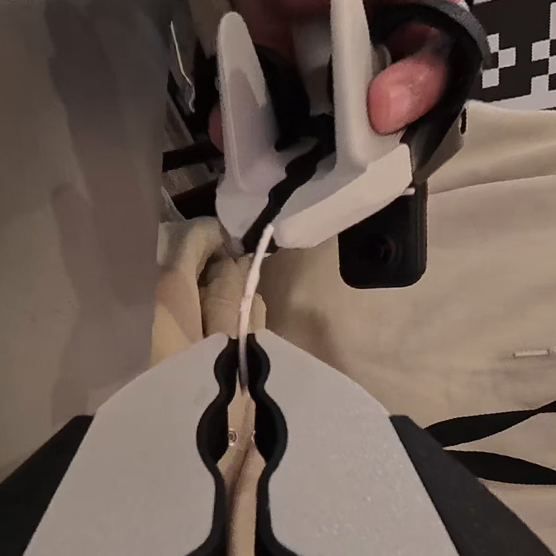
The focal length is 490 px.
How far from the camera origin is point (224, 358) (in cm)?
11.1

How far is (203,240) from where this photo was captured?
1.111 feet

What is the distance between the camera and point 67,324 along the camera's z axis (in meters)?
0.174

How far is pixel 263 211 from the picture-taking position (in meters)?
0.146

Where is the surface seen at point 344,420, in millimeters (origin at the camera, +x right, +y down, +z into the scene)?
(12, 28, 91)

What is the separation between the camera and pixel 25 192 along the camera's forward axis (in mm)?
167

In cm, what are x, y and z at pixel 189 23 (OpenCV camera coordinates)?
(-6.8, -17.8, 40.0)

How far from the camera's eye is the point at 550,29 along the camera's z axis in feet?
2.252

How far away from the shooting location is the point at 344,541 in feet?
0.214

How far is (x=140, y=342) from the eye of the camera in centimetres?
22.5

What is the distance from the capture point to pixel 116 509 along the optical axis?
6.8 centimetres
